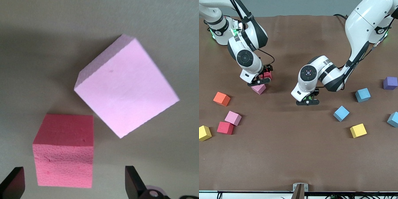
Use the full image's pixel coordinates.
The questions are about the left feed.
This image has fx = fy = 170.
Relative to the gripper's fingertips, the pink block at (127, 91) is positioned 4.3 cm to the right, 7.5 cm up and 2.1 cm back.
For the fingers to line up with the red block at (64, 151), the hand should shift 1.0 cm to the left.
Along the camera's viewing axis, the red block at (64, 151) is 16.4 cm out.
